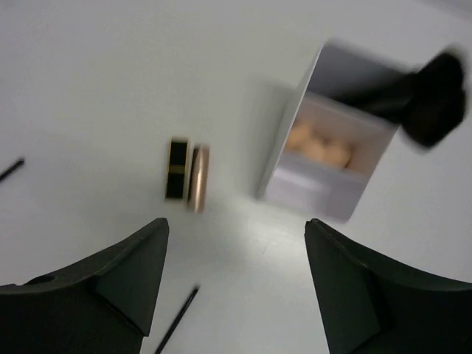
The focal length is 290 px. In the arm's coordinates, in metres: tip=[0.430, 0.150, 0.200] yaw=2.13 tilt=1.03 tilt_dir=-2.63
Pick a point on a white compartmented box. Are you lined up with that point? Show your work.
White compartmented box: at (296, 182)
Where the gripper would land if lowered vertically: (223, 227)
Error right in the picture: about 0.092 m
Error up in the picture: about 0.056 m
Picture right, in the arm's axes = (cos(yaw), sin(yaw)) = (cos(2.13), sin(2.13)) = (-0.531, 0.848)
Picture up, in the arm's axes = (-sin(yaw), cos(yaw)) = (-0.848, -0.531)
Move = error right * picture right + error up * picture up = 0.092 * (-0.531, 0.848) + 0.056 * (-0.848, -0.531) = (-0.096, 0.048) m
New position = tip + move = (0.430, 0.150) + (-0.096, 0.048) = (0.334, 0.198) m
Distance to move = sqrt((-0.096)^2 + 0.048^2) = 0.107 m
Lined up (within 0.02 m)? 0.107 >= 0.02, so no
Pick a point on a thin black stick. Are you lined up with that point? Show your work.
Thin black stick: at (181, 313)
Where the gripper would land if lowered vertically: (223, 227)
Error right in the picture: about -0.049 m
Error up in the picture: about -0.101 m
Picture right, in the arm's axes = (cos(yaw), sin(yaw)) = (cos(2.13), sin(2.13)) = (-0.531, 0.848)
Picture up, in the arm's axes = (-sin(yaw), cos(yaw)) = (-0.848, -0.531)
Move = error right * picture right + error up * picture up = -0.049 * (-0.531, 0.848) + (-0.101) * (-0.848, -0.531) = (0.112, 0.012) m
New position = tip + move = (0.430, 0.150) + (0.112, 0.012) = (0.542, 0.162) m
Distance to move = sqrt(0.112^2 + 0.012^2) = 0.113 m
Lined up (within 0.02 m)? 0.113 >= 0.02, so no
